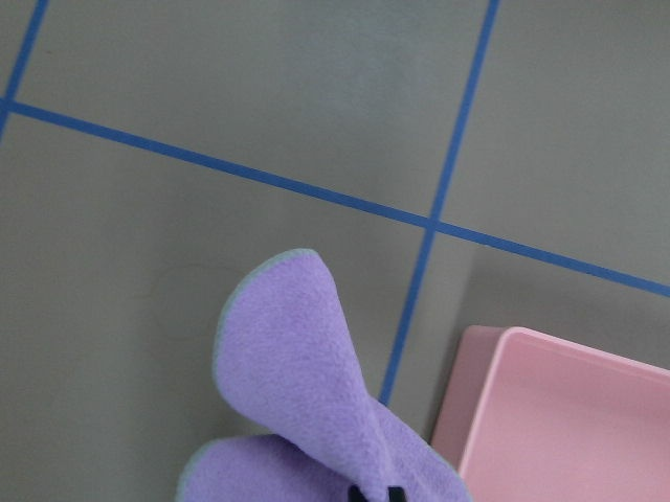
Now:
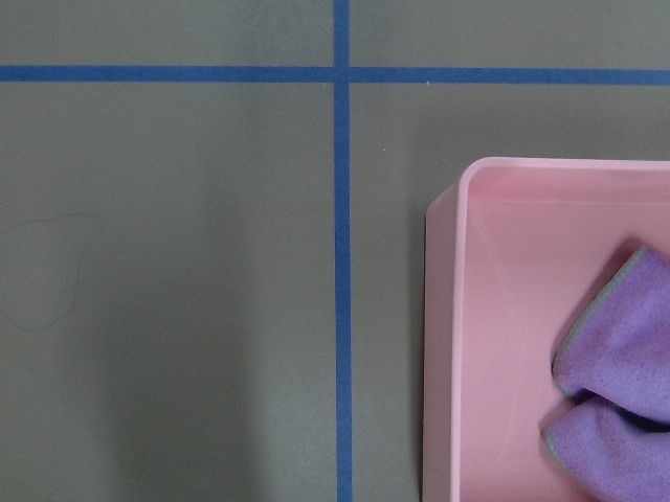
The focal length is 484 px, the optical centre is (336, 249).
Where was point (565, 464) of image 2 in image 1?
out of view
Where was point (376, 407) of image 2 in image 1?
hidden
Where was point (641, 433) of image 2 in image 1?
out of view
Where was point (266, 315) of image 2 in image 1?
hidden
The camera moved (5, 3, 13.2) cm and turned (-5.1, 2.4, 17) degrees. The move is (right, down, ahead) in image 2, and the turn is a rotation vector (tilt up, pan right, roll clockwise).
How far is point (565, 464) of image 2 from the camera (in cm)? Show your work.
Same point in image 1: out of view, so can't triangulate
Depth by eye ≈ 30.6 cm
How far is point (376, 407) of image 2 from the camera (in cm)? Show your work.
Same point in image 1: hidden, so can't triangulate
Depth by eye ≈ 32.3 cm
